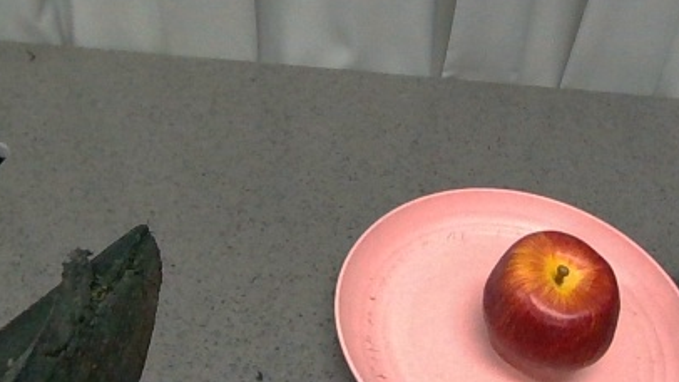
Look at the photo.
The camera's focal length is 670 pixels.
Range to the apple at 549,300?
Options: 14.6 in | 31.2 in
14.6 in
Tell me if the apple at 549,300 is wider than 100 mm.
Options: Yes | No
No
